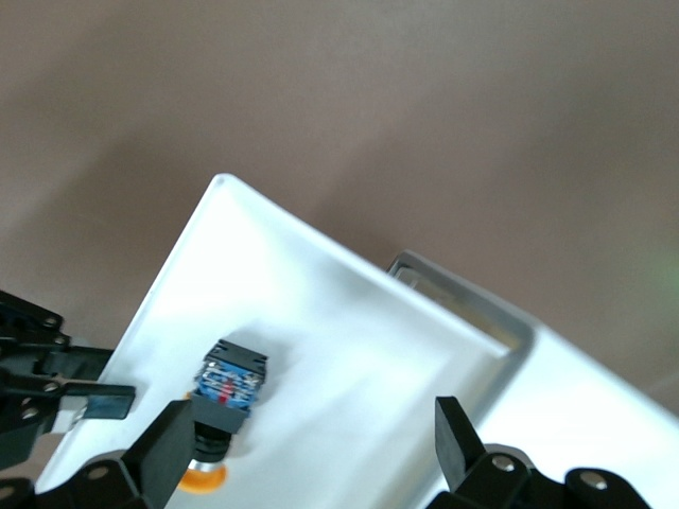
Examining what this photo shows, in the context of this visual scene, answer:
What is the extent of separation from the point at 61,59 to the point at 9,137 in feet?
0.30

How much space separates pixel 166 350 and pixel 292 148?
0.25 meters

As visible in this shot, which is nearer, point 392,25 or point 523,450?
point 523,450

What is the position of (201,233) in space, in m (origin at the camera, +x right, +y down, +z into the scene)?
(-0.085, -0.013, 0.246)

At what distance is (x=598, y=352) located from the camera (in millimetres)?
514

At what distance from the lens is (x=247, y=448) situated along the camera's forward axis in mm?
272

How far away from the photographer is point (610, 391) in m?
0.20

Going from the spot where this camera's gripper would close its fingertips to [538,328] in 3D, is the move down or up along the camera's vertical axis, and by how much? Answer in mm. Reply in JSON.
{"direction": "up", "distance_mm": 24}

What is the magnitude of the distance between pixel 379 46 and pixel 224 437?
0.39 metres

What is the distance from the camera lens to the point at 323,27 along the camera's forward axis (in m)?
0.41

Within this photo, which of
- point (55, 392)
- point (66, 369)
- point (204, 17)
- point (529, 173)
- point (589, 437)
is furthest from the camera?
point (529, 173)

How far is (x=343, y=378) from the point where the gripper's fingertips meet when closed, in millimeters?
99

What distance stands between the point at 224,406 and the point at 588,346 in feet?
1.53

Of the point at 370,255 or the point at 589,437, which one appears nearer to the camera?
the point at 589,437

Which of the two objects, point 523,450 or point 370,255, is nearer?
point 523,450

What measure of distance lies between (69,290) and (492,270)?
0.47 metres

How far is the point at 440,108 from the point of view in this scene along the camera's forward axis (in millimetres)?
440

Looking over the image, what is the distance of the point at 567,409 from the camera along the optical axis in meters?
0.20

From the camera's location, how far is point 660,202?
48.6cm

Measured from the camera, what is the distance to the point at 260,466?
27.3 cm

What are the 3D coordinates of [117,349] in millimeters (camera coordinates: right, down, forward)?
(-144, 60, 260)

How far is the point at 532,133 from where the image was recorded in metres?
0.46

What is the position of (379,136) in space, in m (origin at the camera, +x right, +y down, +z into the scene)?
(0.040, -0.128, 0.438)

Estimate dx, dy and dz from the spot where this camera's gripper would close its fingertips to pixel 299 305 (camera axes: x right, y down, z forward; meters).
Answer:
(-0.016, -0.029, 0.091)

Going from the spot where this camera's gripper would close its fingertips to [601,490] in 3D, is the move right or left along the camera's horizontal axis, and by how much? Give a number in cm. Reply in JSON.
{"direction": "right", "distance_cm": 6.9}

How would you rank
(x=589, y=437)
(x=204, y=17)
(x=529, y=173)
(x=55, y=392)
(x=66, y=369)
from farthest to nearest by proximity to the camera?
(x=529, y=173) → (x=204, y=17) → (x=66, y=369) → (x=55, y=392) → (x=589, y=437)

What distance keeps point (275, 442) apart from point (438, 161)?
326mm
